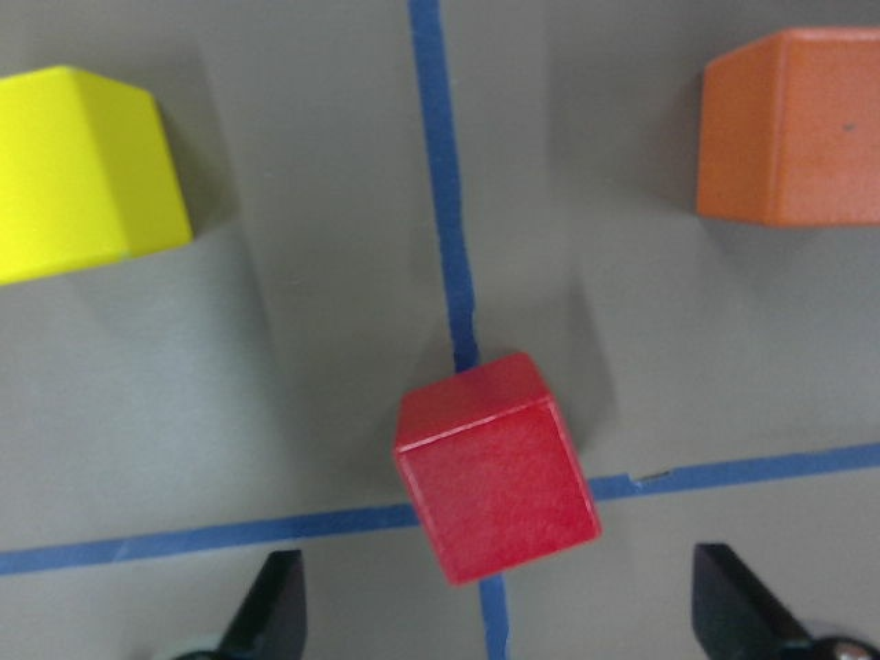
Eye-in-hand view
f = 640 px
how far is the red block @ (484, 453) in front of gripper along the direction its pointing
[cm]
Roughly 3.0 cm ahead of the tips.
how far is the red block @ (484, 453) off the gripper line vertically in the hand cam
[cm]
1.9 cm up in the tool frame.
